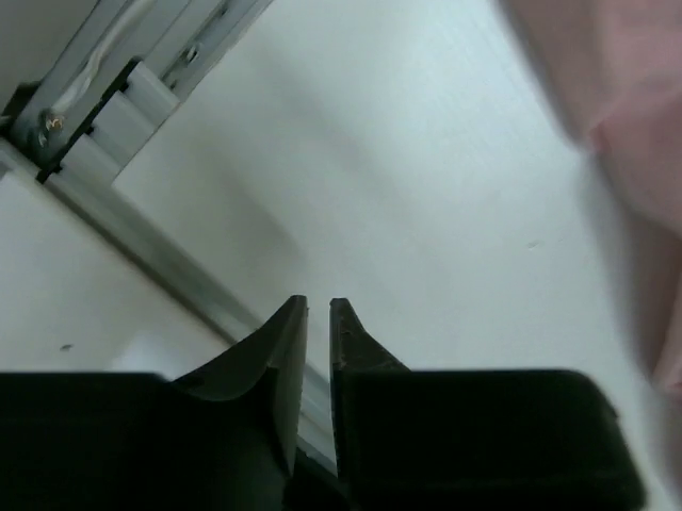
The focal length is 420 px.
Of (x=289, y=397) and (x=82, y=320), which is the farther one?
(x=82, y=320)

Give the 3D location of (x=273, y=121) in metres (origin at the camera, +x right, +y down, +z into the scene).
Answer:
(-0.025, -0.059, 0.178)

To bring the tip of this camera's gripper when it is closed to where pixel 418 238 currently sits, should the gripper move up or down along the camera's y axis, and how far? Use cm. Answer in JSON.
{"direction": "up", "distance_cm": 2.6}

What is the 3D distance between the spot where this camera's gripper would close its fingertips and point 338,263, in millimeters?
59

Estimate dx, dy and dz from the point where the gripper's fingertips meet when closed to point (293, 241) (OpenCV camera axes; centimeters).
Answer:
(-1.4, -2.6, 5.3)

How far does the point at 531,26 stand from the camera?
0.155 metres

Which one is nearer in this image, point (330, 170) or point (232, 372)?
point (232, 372)

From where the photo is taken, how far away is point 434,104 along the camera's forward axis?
6.69 inches

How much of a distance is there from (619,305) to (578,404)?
213mm

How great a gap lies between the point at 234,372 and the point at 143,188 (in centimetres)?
14.6

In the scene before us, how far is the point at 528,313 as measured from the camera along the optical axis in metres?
0.211

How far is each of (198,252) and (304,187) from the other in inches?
2.54

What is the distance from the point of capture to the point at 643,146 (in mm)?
171

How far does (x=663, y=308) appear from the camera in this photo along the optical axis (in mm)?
204

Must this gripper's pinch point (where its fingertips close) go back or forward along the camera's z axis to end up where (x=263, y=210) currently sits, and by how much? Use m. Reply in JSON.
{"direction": "forward", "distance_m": 0.047}

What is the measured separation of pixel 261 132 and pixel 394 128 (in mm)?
57

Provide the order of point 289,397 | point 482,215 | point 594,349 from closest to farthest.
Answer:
point 289,397 < point 482,215 < point 594,349

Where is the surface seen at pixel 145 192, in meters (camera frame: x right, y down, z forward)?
(-0.089, -0.032, 0.197)

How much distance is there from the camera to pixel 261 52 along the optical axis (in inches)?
6.53

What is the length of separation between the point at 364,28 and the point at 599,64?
0.299 ft

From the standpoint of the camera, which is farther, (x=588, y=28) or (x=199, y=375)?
(x=588, y=28)

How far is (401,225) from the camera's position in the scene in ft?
0.639

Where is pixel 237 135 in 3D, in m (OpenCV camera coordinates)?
(-0.042, -0.054, 0.182)

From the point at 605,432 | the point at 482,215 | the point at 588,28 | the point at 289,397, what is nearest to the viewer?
the point at 605,432

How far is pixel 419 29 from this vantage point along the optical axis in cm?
15.8

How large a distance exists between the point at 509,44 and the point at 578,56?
2.7 centimetres

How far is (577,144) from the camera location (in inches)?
6.80
